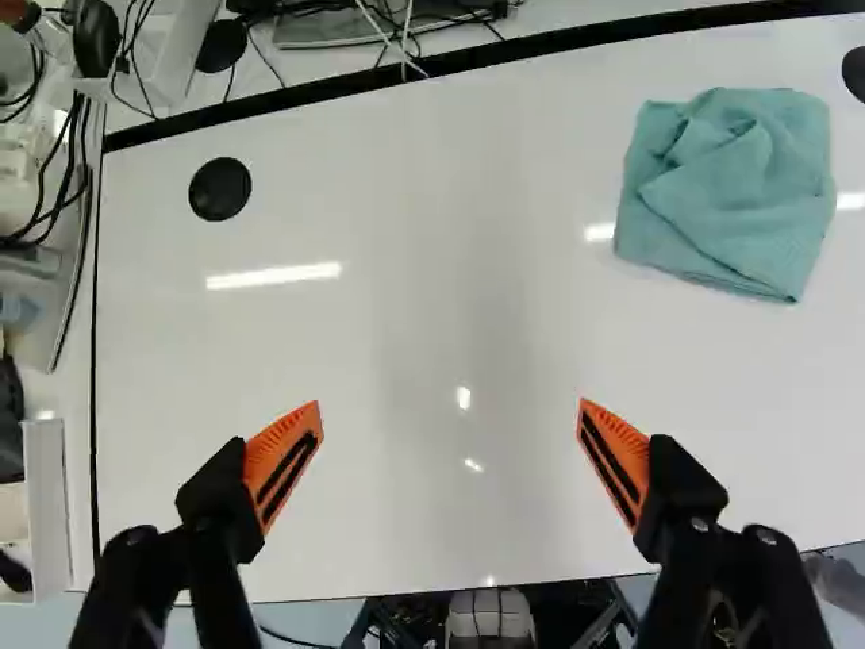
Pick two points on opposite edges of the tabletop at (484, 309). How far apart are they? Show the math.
Physical size ≈ 58.6 cm
Opposite edges: (465, 74), (508, 582)
Size in pixels = √((508 − 465)² + (582 − 74)²) = 510 px
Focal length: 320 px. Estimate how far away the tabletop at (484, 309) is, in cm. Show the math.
Distance from the camera = focal length × physical size / size in pixels = 320 × 58.6 / 510 = 36.8 cm
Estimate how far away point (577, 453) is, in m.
0.335
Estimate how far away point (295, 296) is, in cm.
39.1
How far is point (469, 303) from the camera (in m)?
0.368
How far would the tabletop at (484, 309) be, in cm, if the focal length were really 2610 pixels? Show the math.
Distance from the camera = focal length × physical size / size in pixels = 2610 × 58.6 / 510 = 299.9 cm
